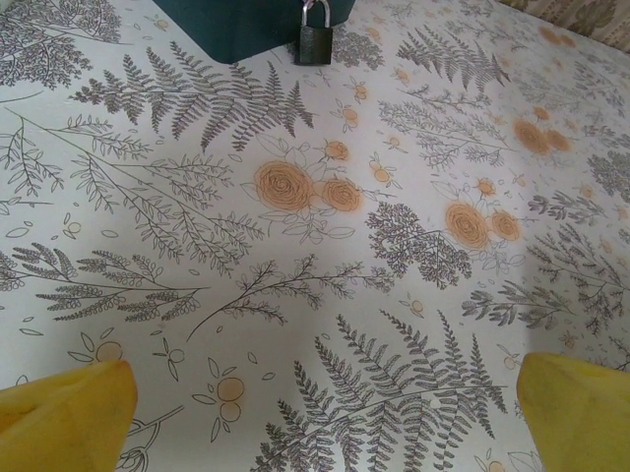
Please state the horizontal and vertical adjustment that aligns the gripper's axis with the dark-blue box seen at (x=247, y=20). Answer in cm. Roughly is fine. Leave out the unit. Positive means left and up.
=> [5, 9]
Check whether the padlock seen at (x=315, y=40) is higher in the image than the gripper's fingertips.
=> yes
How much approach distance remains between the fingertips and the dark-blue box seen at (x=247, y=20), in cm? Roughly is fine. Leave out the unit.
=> 23
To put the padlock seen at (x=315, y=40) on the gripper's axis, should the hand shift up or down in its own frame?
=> up
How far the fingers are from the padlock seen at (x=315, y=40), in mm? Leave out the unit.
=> 287
